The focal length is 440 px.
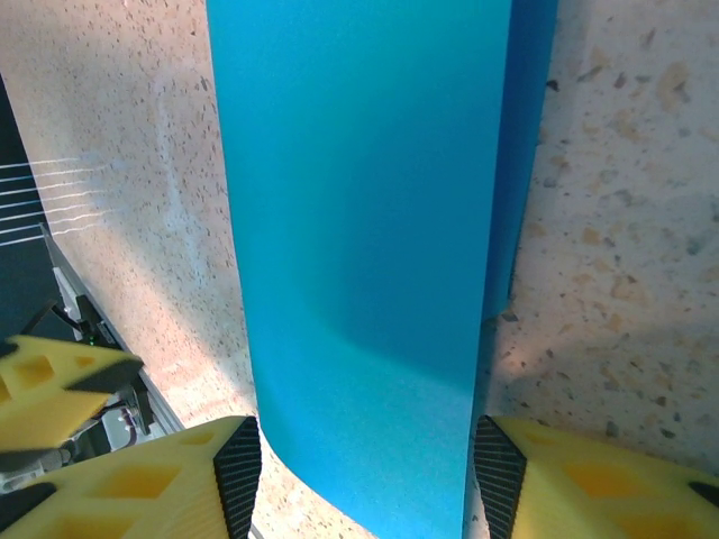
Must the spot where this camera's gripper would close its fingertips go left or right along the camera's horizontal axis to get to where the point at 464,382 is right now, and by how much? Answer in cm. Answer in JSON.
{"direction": "right", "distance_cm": 2.1}

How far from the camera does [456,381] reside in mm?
97

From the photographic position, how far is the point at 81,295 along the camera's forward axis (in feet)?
1.74

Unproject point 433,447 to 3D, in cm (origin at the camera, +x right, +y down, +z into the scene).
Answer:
(1.8, 4.4, 11.0)

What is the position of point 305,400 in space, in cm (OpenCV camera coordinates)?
(-1.9, 4.3, 14.8)

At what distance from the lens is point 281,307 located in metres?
0.14

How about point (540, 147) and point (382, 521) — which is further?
point (382, 521)

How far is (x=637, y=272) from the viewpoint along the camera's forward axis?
0.221 feet

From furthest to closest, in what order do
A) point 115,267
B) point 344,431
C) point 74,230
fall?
point 74,230
point 115,267
point 344,431

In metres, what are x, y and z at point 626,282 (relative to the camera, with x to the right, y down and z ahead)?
(0.042, 0.001, 0.069)

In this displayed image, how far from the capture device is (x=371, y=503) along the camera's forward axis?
139mm

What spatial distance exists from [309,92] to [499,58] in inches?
1.93

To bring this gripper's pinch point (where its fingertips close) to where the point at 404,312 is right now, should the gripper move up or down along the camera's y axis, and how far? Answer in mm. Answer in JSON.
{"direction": "up", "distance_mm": 26}

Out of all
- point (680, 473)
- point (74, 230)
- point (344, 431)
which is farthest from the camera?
point (74, 230)

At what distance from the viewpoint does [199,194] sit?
18.3cm

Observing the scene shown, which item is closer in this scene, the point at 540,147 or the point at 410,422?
the point at 540,147

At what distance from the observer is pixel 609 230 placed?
6.9 cm

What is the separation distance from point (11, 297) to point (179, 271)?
2.051 ft

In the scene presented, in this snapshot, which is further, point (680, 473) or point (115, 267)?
point (115, 267)

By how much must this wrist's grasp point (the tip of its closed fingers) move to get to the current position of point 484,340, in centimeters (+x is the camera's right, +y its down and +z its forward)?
(2.5, -2.0, 0.1)

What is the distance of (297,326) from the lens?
0.14m

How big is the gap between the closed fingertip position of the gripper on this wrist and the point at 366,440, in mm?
40

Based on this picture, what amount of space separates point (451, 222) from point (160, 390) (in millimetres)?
354

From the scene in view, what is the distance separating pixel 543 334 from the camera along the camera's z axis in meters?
0.08

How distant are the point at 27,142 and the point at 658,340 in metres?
0.64

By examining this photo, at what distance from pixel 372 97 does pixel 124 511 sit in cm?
8.3
